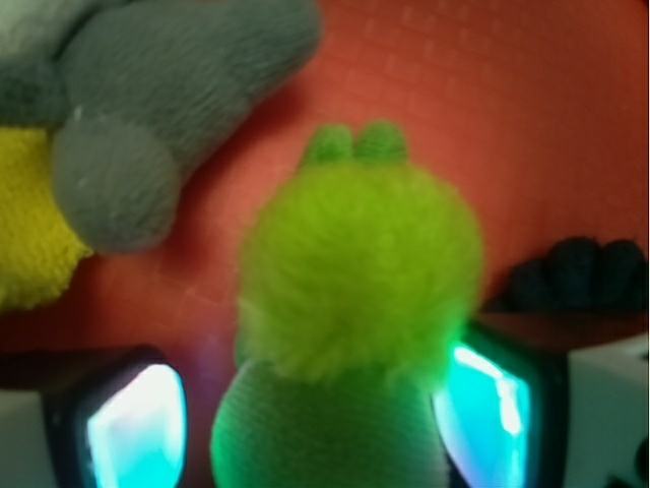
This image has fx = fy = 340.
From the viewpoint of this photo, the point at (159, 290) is 7.5 cm away.
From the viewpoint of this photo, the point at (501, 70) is 8.6 cm away.
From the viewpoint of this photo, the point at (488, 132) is 8.3 cm away.
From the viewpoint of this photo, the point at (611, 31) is 9.0 cm away.
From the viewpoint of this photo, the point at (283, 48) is 6.0 cm away.
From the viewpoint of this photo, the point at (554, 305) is 6.5 cm away.
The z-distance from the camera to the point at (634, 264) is 6.0 cm.
